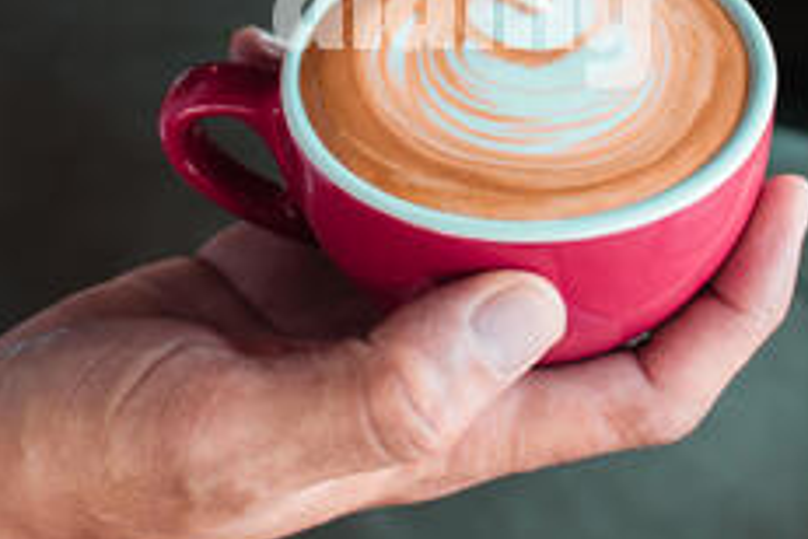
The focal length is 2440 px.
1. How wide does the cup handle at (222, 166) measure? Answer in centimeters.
My estimate is 2.5 cm.
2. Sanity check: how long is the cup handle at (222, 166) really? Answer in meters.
About 0.043 m.
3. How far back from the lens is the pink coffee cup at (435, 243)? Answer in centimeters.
Approximately 48.0 cm.
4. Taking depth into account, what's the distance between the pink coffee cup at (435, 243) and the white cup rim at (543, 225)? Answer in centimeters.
That's roughly 2.2 cm.
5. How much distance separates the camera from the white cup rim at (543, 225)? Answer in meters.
The camera is 0.476 m from the white cup rim at (543, 225).
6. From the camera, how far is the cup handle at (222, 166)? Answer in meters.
Estimated at 0.535 m.
